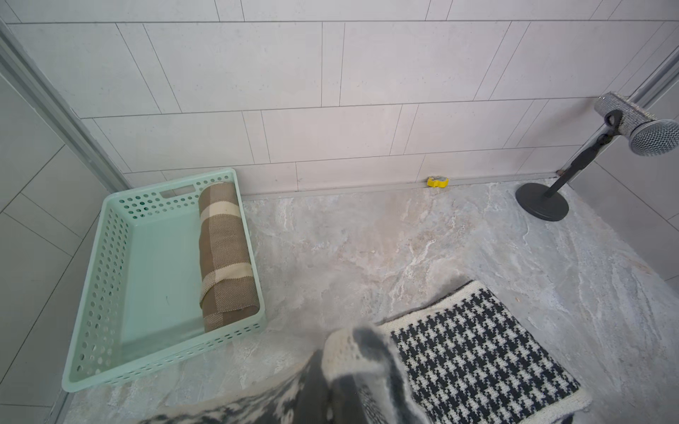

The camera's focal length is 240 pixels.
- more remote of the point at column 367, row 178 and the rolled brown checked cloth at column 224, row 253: The point at column 367, row 178.
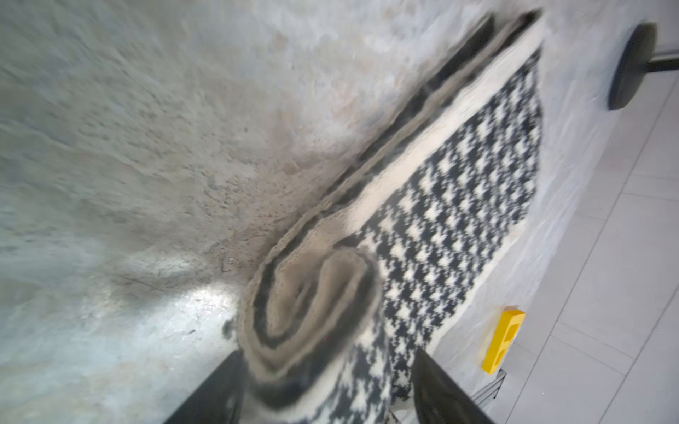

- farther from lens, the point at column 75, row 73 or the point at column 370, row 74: The point at column 370, row 74.
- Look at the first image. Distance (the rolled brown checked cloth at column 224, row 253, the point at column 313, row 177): 10.9in.
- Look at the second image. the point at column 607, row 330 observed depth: 20.5in.
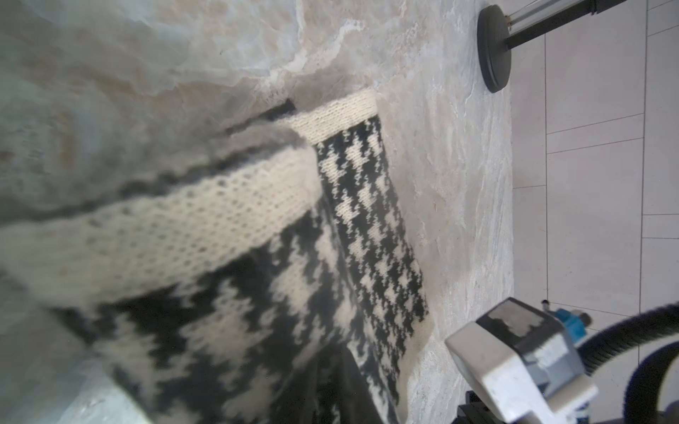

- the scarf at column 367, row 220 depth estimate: 7.0in.
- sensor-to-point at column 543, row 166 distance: 21.0in.
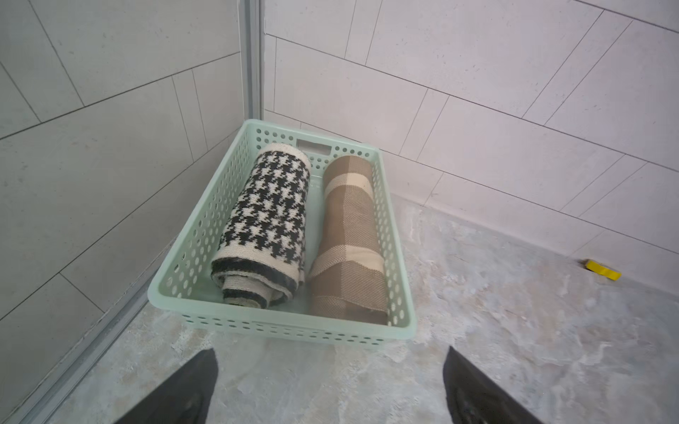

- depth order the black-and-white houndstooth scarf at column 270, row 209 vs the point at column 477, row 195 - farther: The point at column 477, row 195.
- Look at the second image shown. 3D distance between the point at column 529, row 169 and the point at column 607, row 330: 21.5in.
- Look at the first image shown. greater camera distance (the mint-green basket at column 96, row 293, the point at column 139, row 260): The point at column 139, row 260.
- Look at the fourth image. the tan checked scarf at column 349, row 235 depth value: 12.5in.
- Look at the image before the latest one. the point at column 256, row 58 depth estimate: 5.1in.
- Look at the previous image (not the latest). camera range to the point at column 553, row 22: 13.4in.
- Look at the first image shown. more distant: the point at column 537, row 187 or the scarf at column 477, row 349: The point at column 537, row 187.
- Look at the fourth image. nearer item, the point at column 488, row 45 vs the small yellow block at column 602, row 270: The point at column 488, row 45.
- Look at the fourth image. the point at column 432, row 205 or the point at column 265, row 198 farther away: The point at column 432, row 205.
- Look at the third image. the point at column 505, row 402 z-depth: 4.6in.
